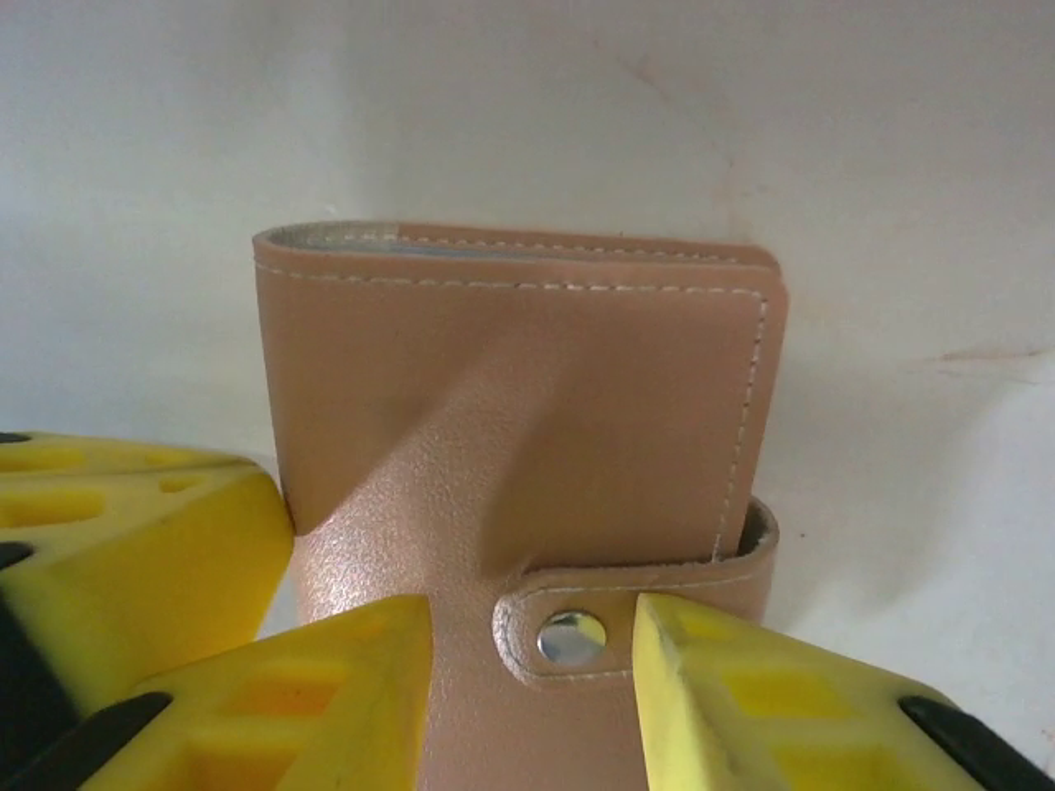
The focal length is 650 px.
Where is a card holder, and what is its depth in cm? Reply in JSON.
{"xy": [518, 416], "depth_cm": 8.5}
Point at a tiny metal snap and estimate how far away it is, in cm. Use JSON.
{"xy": [572, 638], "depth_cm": 9.2}
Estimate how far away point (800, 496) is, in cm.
11.1
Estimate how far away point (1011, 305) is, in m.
0.09
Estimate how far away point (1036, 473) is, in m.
0.10
